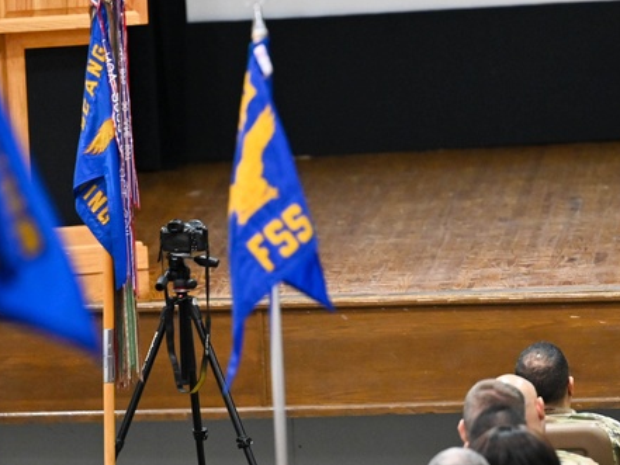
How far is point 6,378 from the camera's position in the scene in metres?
14.7

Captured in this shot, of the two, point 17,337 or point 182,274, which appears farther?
point 17,337

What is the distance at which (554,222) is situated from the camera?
55.9 feet

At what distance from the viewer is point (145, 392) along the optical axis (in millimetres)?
14592

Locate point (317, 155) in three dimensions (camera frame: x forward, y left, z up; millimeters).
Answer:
(20109, -39, 430)

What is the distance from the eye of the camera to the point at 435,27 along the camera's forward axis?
779 inches

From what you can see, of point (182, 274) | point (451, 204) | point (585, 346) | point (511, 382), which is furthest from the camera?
point (451, 204)

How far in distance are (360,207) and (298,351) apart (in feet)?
11.4

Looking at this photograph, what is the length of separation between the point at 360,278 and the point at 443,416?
0.81m

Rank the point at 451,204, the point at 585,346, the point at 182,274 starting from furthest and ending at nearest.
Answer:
the point at 451,204, the point at 585,346, the point at 182,274

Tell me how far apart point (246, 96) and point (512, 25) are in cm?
1083

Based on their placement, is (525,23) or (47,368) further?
(525,23)

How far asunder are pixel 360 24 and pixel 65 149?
371cm

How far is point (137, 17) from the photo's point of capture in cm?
1411

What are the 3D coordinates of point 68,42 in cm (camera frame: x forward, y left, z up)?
(1572, 105, 82)

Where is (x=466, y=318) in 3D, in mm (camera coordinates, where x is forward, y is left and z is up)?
(14542, -628, -345)

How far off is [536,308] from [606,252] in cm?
154

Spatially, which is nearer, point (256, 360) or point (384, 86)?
point (256, 360)

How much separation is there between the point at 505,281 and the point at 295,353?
1.19 metres

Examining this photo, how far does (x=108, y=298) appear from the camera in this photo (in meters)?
11.0

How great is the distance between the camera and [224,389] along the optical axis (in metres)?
10.5

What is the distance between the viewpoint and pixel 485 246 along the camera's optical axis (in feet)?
53.8

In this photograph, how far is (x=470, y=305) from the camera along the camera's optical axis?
47.7 feet
